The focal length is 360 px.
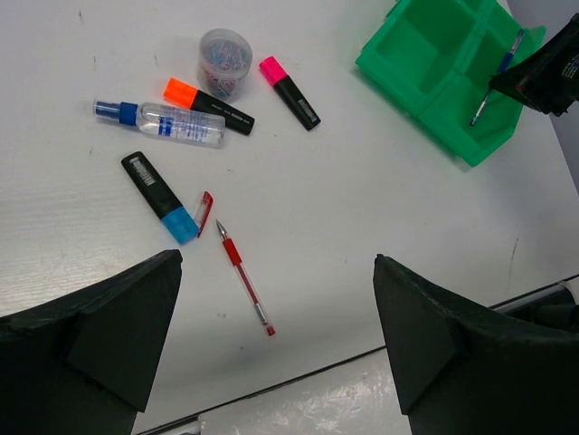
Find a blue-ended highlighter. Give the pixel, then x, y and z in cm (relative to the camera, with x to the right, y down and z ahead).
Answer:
[158,195], at (-13.1, -2.6, 35.6)

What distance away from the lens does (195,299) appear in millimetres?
361

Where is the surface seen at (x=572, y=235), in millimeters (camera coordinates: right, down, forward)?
(509, 26, 633)

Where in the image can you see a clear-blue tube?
[167,122]

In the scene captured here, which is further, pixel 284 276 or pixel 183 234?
pixel 284 276

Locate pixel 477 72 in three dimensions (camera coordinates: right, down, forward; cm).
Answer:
(31.6, -24.8, 59.2)

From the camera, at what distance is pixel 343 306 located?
0.42 m

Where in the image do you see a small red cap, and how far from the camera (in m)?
(204, 211), 0.383 m

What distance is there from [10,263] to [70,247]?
47 mm

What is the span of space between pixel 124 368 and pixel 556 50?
0.53 m

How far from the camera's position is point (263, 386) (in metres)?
0.37

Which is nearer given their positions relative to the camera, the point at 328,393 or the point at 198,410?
the point at 198,410

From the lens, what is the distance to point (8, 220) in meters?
0.32

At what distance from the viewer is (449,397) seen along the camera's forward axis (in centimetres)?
7.8

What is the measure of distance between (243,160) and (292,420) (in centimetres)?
28.8

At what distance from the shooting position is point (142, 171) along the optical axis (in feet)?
1.17

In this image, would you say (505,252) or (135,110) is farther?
(505,252)

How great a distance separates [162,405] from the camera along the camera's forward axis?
32.9cm

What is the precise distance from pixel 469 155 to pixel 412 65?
171 millimetres

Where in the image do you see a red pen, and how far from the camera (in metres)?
(242, 276), 0.382 metres

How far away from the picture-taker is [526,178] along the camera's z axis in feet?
2.03
